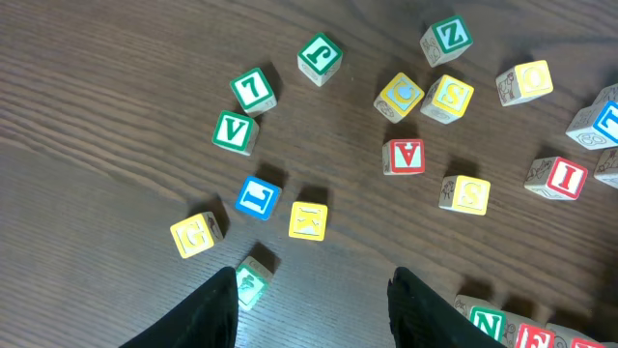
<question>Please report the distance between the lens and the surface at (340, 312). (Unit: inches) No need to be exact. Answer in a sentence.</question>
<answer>Seen from the camera, the surface at (340, 312) lies at a depth of 11 in.</answer>
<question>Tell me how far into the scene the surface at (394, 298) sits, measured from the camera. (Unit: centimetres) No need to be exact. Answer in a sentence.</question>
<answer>From where the picture was taken, the surface at (394, 298) is about 9 cm away.</answer>
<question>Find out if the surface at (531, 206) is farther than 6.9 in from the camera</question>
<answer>yes</answer>
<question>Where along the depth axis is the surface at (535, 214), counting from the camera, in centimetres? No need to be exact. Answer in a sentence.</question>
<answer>The surface at (535, 214) is at a depth of 30 cm.</answer>
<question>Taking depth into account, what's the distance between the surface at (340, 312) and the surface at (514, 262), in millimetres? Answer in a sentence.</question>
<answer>The estimated distance from the surface at (514, 262) to the surface at (340, 312) is 172 mm.</answer>
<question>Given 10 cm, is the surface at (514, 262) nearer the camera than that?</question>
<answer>no</answer>
